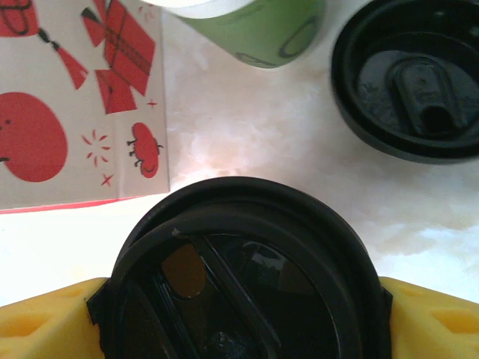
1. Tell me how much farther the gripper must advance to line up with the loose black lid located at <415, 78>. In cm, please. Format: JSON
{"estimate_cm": 9}
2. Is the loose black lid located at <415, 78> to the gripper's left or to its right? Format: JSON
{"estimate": "right"}
